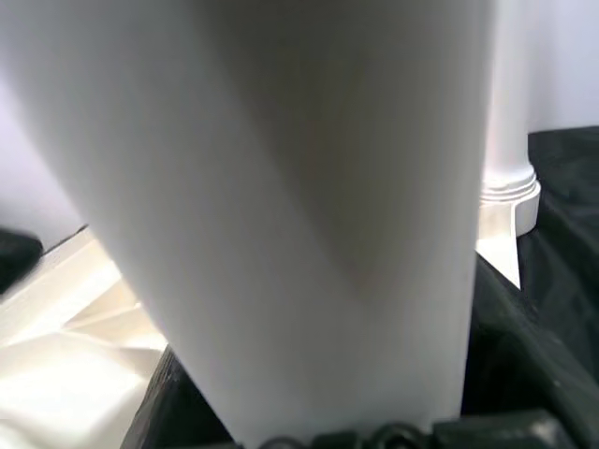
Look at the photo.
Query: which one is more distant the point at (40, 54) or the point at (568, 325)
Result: The point at (568, 325) lies farther out.
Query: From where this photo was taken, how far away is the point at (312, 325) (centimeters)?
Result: Looks like 6.0 centimeters.
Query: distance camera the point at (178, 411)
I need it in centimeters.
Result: The camera is 6.5 centimeters from the point at (178, 411).
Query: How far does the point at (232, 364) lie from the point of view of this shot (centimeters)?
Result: 6.4 centimeters.
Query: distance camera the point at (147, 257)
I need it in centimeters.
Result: I'd estimate 5.7 centimeters.
